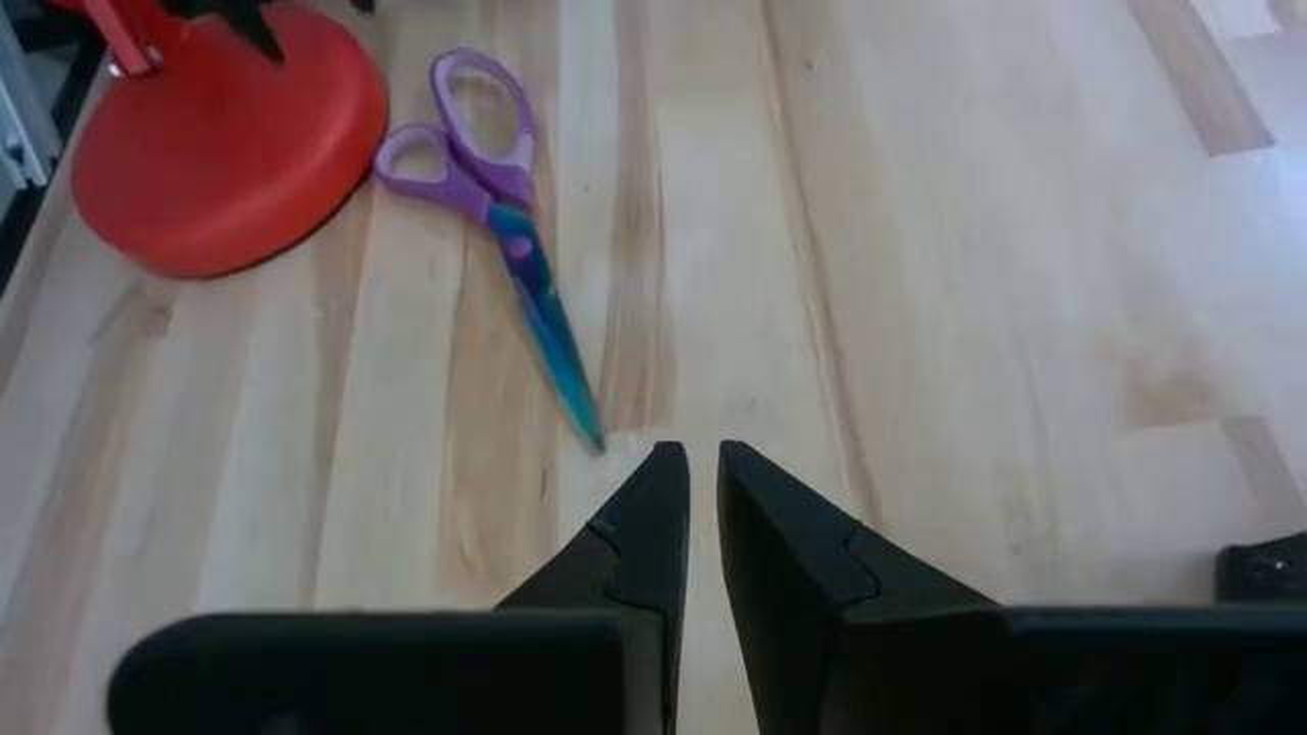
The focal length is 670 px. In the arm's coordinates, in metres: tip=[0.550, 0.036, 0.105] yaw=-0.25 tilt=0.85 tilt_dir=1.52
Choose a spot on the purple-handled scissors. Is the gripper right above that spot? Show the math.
Purple-handled scissors: at (482, 186)
Spot straight below the gripper: (764, 584)
Error right in the picture ≈ -0.106 m
Error up in the picture ≈ 0.166 m
Picture right, in the arm's axes = (cos(yaw), sin(yaw)) = (cos(-0.25), sin(-0.25)) = (0.969, -0.247)
Picture up, in the arm's axes = (-sin(yaw), cos(yaw)) = (0.247, 0.969)
Move = error right × picture right + error up × picture up = -0.106 × (0.969, -0.247) + 0.166 × (0.247, 0.969) = (-0.062, 0.187) m
Target = tip + move = (0.550, 0.036) + (-0.062, 0.187) = (0.488, 0.223) m
Distance to move = √((-0.062)² + 0.187²) = 0.197 m
Lined up (within 0.02 m)? 0.197 ≥ 0.02, so no
